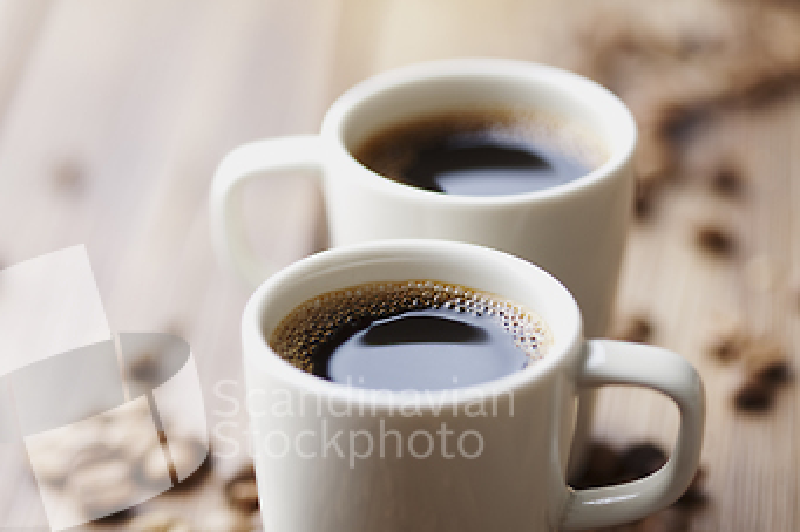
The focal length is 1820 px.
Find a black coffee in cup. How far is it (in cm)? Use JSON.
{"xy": [411, 336], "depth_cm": 35.4}
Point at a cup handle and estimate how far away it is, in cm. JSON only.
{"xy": [683, 448], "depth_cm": 34.4}
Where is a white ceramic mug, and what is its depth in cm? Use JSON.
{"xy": [425, 512], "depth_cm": 32.9}
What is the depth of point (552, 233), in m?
0.38
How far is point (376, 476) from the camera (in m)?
0.33
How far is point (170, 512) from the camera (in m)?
0.42
